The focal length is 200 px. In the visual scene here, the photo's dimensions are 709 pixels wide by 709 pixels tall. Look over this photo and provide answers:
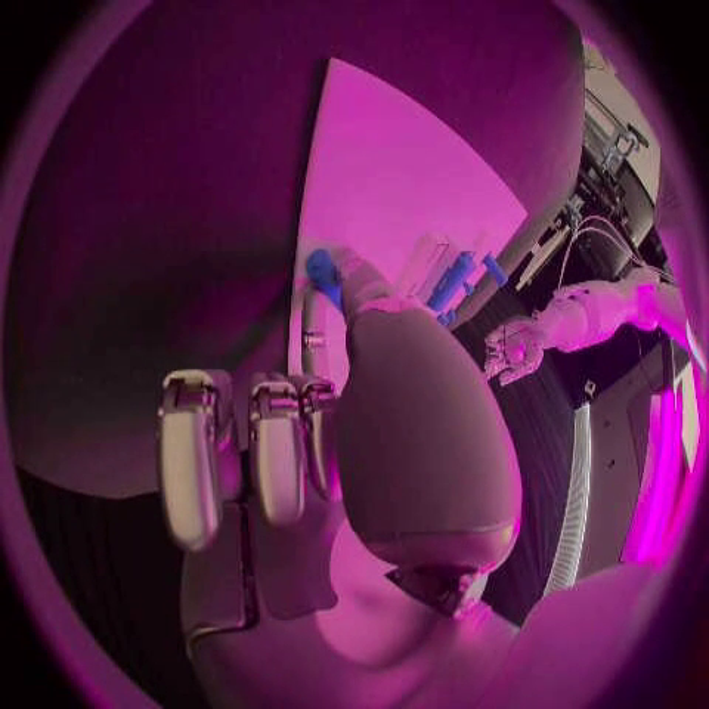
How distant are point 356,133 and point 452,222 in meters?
0.13

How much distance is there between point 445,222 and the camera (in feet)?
0.52

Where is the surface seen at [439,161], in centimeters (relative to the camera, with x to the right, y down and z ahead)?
(6.2, -10.7, 10.6)

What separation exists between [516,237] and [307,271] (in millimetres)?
443

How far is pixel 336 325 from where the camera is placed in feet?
0.61

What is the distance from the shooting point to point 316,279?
0.401 feet

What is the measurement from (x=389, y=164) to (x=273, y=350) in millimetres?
140

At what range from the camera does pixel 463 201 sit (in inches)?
5.82

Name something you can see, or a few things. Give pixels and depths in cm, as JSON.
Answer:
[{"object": "board", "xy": [401, 164], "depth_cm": 9.8}]

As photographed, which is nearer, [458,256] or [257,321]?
[257,321]

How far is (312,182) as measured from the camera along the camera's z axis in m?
0.08

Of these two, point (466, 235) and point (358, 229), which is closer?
point (358, 229)

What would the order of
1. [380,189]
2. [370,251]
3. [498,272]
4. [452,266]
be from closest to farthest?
1. [380,189]
2. [370,251]
3. [452,266]
4. [498,272]

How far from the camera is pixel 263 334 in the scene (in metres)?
0.14

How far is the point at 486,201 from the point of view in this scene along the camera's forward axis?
0.537 ft

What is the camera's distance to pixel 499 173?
0.14m

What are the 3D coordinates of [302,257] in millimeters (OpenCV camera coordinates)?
(-30, -47, 114)

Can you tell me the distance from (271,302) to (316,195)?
64 mm
